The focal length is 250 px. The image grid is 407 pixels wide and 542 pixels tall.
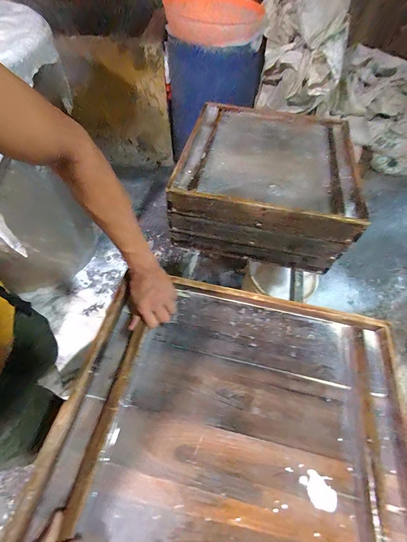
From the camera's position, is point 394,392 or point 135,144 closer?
point 394,392

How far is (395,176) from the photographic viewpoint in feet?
6.01

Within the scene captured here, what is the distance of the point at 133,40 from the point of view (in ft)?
3.86

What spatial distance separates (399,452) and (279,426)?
0.18 m

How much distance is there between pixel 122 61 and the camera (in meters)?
1.25

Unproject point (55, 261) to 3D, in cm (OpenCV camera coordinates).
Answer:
(-71.2, -4.4, 120.7)

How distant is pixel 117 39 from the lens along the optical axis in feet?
3.78

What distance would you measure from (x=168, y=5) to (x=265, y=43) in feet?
1.80

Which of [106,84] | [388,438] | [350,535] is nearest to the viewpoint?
[350,535]

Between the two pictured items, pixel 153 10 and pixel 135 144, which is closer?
pixel 153 10

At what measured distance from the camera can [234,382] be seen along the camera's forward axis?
1.474 ft

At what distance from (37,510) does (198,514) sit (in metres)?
0.22

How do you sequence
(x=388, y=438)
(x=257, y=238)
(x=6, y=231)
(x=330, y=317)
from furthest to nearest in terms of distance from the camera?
(x=6, y=231) → (x=257, y=238) → (x=330, y=317) → (x=388, y=438)

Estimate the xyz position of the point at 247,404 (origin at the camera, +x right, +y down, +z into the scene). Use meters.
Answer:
(0.075, 0.229, 0.430)

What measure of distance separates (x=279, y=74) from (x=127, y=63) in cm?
77.0

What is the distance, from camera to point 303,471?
0.38 meters

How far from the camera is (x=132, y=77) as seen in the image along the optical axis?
141.3 cm

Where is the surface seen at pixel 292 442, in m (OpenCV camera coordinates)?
(0.142, 0.274, 0.400)

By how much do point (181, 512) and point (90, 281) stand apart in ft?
4.09

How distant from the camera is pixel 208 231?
80.4cm

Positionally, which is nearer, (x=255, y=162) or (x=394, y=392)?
(x=394, y=392)

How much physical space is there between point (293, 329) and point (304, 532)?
294 millimetres

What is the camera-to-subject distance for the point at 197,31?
1277mm
